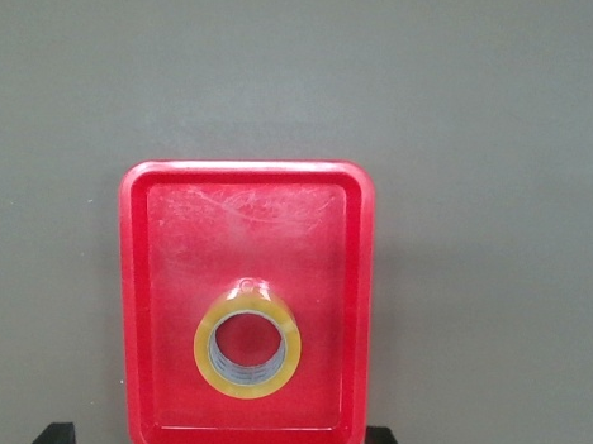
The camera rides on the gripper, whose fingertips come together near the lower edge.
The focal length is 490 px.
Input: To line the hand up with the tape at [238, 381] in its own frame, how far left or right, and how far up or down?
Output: Left 0.006 m, down 0.111 m.
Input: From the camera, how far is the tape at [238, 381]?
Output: Around 0.522 m.
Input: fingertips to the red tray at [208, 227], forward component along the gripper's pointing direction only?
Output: Around 0.387 m.
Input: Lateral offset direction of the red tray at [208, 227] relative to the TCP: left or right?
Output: Left.
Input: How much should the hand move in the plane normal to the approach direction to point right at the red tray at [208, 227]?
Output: Left 0.040 m, up 0.052 m.
